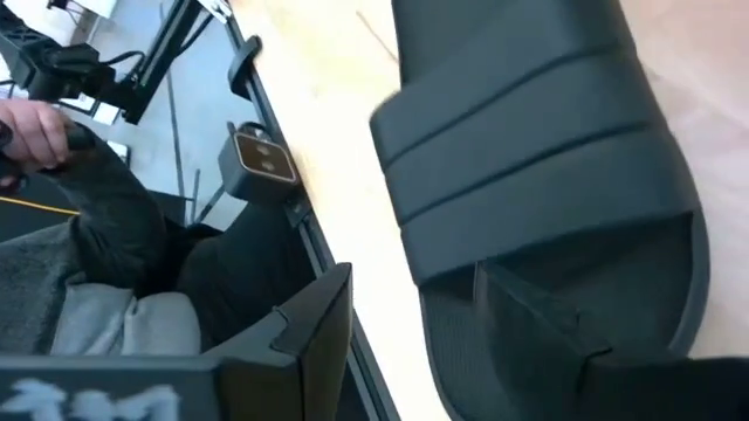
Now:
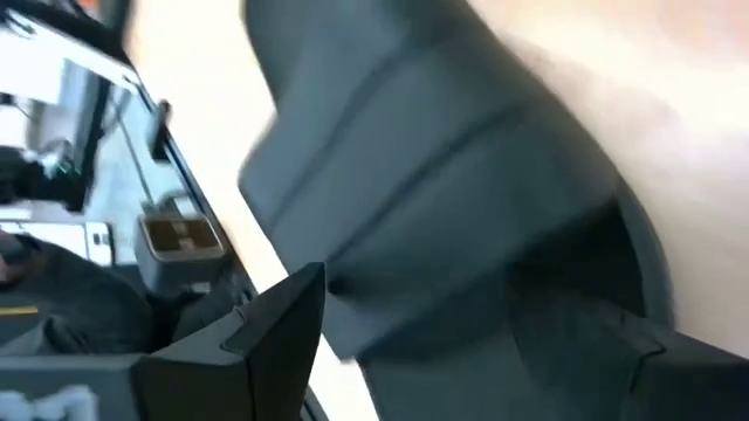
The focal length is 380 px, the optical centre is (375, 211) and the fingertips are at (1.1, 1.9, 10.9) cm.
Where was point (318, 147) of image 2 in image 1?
[460, 114]
